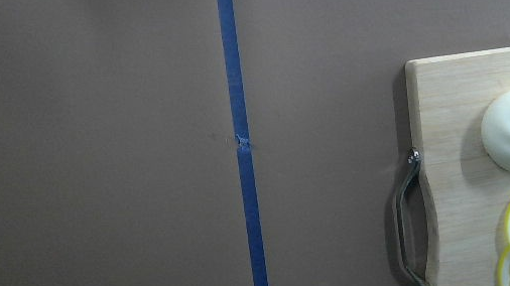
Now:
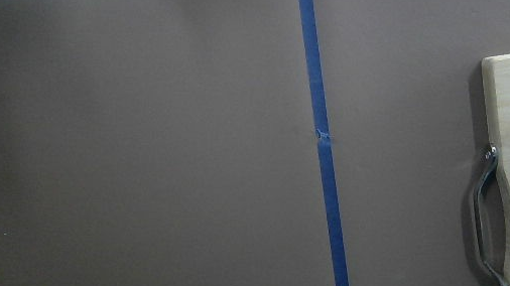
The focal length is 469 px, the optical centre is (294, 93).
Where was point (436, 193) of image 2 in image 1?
[360, 199]
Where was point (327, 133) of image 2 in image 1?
[247, 139]
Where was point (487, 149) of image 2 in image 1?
[410, 154]
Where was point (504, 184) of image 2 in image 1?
[426, 189]
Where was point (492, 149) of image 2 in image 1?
[415, 154]
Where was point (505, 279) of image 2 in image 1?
[427, 284]
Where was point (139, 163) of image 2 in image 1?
[38, 174]
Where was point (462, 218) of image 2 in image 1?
[385, 223]
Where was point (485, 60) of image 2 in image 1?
[408, 64]
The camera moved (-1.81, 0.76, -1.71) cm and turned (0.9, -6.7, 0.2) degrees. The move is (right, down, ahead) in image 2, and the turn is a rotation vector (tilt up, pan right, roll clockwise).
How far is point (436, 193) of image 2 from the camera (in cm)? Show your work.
Match in image 1: (360, 199)
Lens distortion: small
With the camera's turn undone = (360, 199) rotated by (-0.9, 6.7, -0.2) degrees = (418, 209)
Parallax in x = 418 - 436 = -18 px
Pixels from centre = 418 - 294 = 124 px
Depth = (focal length * move right - pixels from centre * move ahead) / parallax = (469 * (-1.81) - 124 * (-1.71)) / (-18) = (-848.89 - (-212.04)) / (-18) = -636.85 / (-18) = 35.4 cm
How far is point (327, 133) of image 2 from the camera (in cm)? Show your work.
Match in image 1: (247, 139)
Lens distortion: small
With the camera's turn undone = (247, 139) rotated by (-0.9, 6.7, -0.2) degrees = (302, 146)
Parallax in x = 302 - 327 = -25 px
Pixels from centre = 302 - 294 = 8 px
Depth = (focal length * move right - pixels from centre * move ahead) / parallax = (469 * (-1.81) - 8 * (-1.71)) / (-25) = (-848.89 - (-13.68)) / (-25) = -835.21 / (-25) = 33.4 cm
